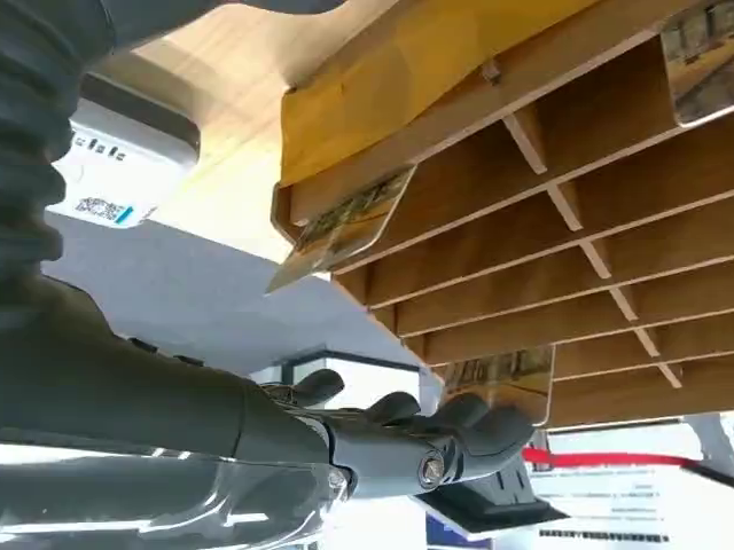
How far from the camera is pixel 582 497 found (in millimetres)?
6758

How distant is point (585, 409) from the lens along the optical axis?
0.772 ft

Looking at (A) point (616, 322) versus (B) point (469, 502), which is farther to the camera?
(B) point (469, 502)

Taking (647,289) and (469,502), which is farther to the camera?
(469,502)

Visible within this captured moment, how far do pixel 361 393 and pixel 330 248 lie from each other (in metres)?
3.879

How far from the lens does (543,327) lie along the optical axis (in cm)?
21.0

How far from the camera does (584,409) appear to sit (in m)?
0.235

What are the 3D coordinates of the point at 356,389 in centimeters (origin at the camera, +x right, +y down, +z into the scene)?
(-7.9, 88.9, 387.3)

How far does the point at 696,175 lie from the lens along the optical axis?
0.460 ft

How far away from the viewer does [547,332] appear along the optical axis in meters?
0.208

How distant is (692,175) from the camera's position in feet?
0.464

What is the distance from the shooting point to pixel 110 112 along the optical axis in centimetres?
20.9

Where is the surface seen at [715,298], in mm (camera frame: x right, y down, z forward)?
(124, 8, 168)

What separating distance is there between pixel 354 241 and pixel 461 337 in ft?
0.364

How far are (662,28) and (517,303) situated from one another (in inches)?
4.36

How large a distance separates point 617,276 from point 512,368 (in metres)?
0.064

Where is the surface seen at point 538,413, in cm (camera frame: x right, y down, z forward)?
(6.7, 5.4, 18.9)

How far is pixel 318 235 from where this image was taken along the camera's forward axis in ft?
0.574

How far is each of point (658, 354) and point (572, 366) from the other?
0.121 ft

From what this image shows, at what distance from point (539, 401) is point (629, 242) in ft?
0.229
